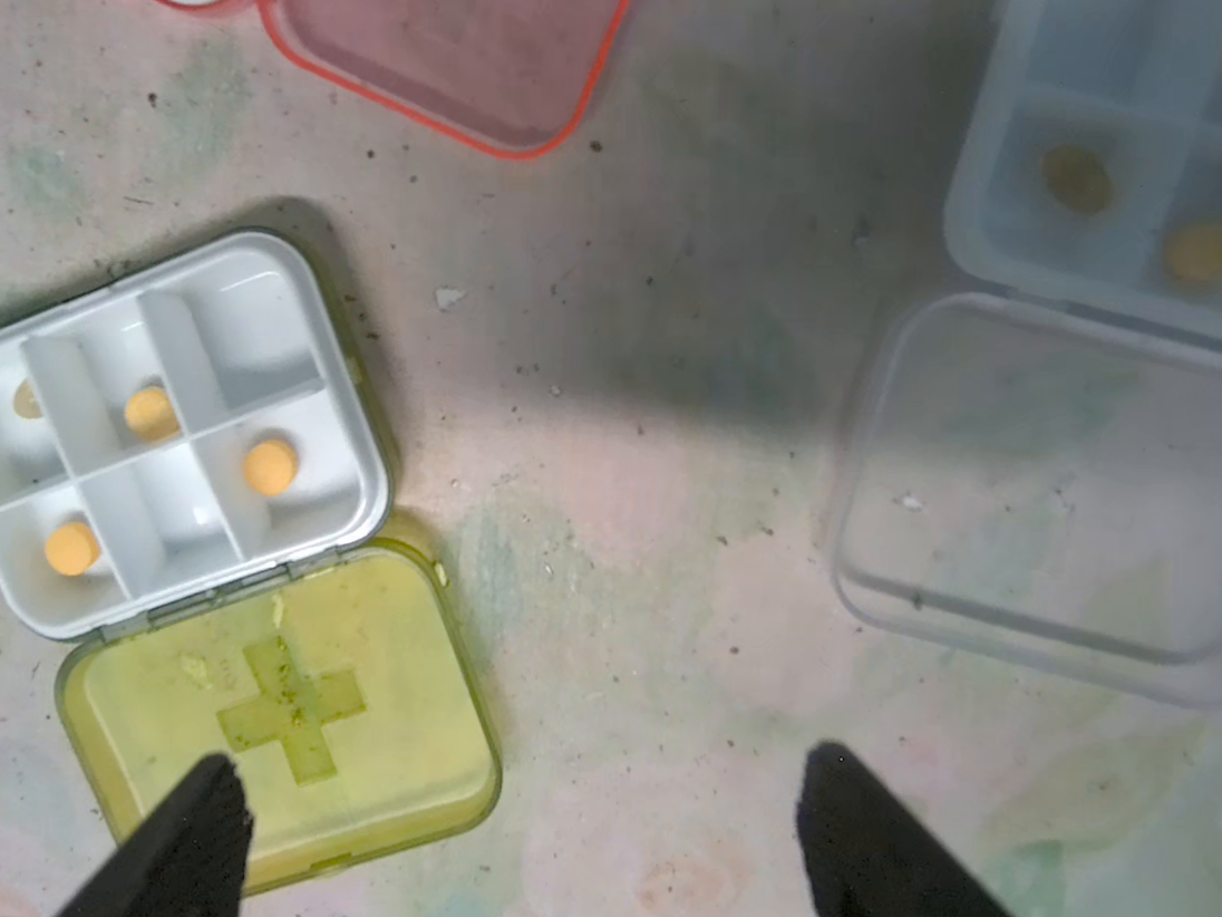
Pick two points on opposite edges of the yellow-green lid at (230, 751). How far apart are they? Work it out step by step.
True size ≈ 10.4 cm
Edges: (98, 798), (467, 668)
Apparent size = √((467 - 98)² + (798 - 668)²) = 391 px
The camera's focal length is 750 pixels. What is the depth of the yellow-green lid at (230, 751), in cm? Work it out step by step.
Depth = focal length · true size / apparent size = 750 · 10.4 / 391 = 19.9 cm
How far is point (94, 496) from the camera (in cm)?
16.3
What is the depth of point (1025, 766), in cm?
18.2
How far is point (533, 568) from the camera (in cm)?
18.0
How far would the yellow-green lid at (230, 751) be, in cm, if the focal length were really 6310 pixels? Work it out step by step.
Depth = focal length · true size / apparent size = 6310 · 10.4 / 391 = 167.8 cm
